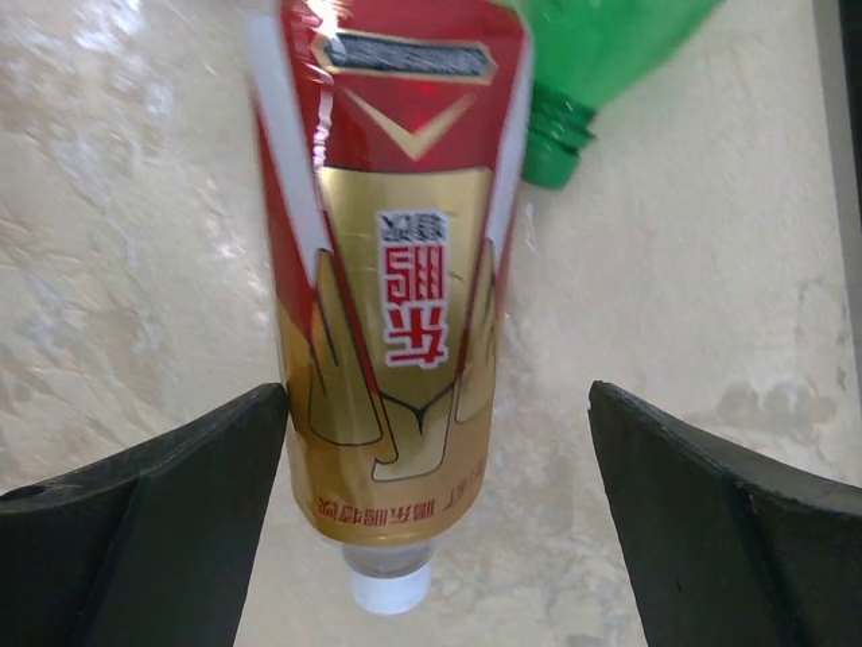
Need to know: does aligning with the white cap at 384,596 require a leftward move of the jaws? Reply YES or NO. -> YES
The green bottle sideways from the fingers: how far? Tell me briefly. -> Around 4.2 centimetres right.
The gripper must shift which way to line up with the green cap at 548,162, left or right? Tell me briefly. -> That's right.
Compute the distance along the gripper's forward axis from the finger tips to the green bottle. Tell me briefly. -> Close to 6.3 centimetres.
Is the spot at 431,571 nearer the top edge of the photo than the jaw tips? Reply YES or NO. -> NO.
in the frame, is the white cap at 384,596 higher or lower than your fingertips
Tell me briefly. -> The white cap at 384,596 is lower in the frame.
